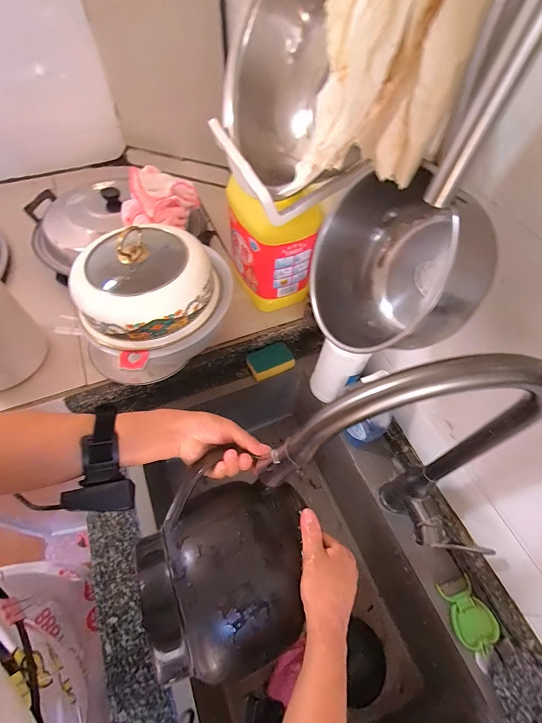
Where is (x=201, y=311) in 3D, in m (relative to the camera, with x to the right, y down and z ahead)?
(-0.114, -0.081, 0.558)

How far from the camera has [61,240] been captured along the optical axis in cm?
75.3

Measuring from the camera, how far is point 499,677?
1.494 ft

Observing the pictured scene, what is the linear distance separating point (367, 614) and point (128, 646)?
1.451 ft

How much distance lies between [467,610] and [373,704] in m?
0.26

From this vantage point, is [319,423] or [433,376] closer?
[433,376]

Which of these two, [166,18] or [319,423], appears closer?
[319,423]

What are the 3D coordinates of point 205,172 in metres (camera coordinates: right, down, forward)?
(-0.190, -0.552, 0.997)

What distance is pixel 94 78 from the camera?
1.00m

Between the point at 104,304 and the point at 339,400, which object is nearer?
the point at 339,400

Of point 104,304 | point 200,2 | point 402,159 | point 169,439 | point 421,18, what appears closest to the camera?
point 421,18

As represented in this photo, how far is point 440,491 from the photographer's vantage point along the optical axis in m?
0.55

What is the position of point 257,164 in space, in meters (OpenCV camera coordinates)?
(-0.017, -0.250, 0.435)

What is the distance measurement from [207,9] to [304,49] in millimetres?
901

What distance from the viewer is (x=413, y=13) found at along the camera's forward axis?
0.662 feet

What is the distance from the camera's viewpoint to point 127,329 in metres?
0.50

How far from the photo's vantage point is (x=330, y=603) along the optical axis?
13.41 inches

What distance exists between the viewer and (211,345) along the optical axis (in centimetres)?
71.2

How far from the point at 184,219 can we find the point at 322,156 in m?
0.55

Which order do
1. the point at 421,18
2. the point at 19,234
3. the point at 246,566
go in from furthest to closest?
1. the point at 19,234
2. the point at 246,566
3. the point at 421,18

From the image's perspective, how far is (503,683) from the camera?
449mm

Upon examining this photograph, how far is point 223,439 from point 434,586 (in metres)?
0.42

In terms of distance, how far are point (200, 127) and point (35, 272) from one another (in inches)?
25.47
